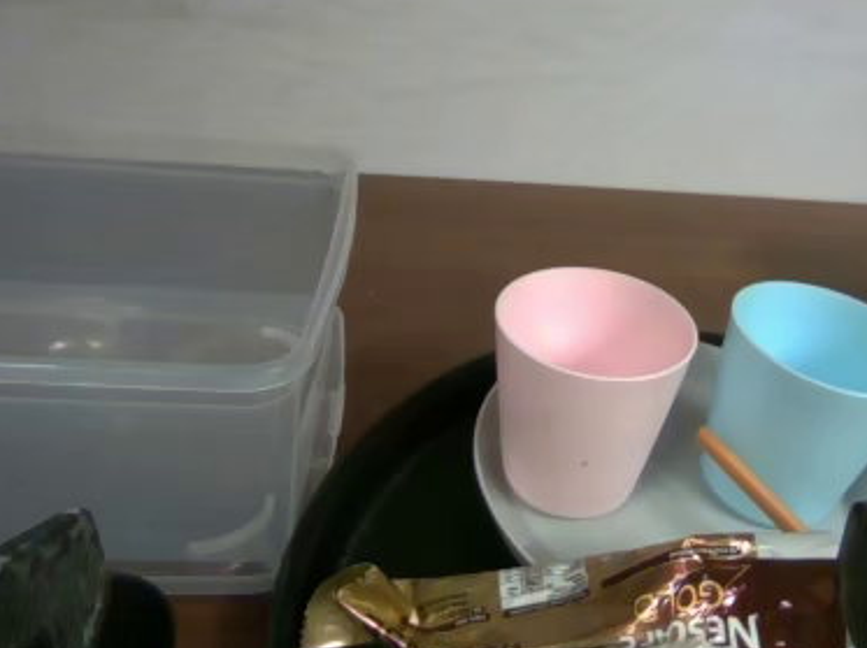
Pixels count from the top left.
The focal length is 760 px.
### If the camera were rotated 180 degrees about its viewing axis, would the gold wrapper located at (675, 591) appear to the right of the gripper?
no

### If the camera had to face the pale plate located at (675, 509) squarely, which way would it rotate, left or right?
right

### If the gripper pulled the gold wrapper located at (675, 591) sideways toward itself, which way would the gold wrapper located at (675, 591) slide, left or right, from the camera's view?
left

